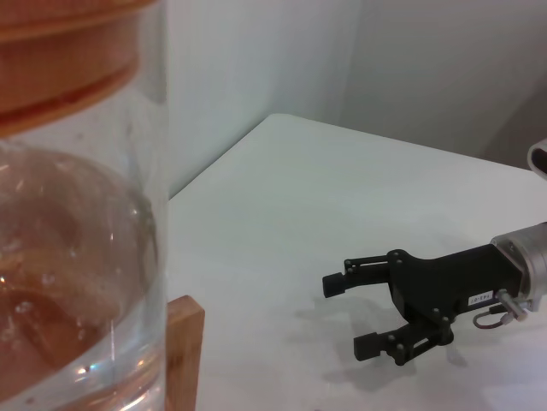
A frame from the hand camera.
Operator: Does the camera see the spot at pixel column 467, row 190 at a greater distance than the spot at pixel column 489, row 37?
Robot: nope
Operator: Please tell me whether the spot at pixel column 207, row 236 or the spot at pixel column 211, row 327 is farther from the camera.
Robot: the spot at pixel column 207, row 236
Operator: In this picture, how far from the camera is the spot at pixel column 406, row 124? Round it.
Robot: around 1.27 meters
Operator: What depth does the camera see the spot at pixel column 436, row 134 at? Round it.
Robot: around 1.26 meters
